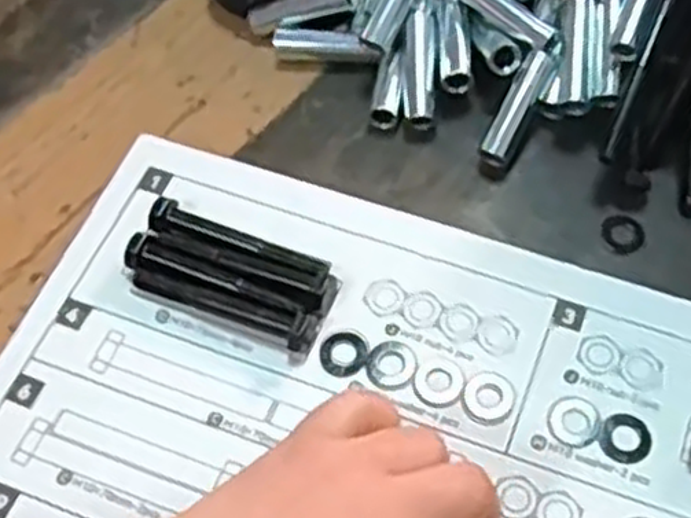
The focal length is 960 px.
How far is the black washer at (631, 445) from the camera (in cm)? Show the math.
Opposite edges: (598, 439), (652, 439)
Real size ≈ 2.1 cm
Size in pixels = 652 - 598 = 54 px
Distance = focal length * real size / size in pixels = 960 * 2.1 / 54 = 37.3 cm
